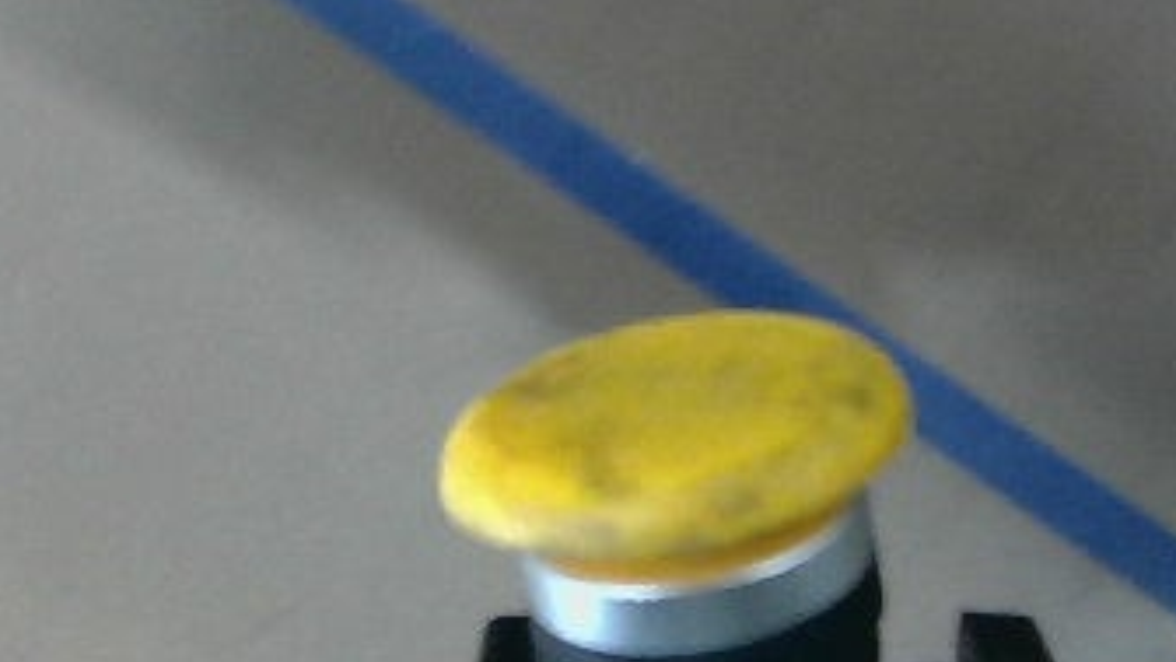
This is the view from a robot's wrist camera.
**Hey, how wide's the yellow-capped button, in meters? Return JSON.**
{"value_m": 0.041}

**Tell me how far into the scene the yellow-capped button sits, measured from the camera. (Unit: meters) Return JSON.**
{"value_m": 0.144}

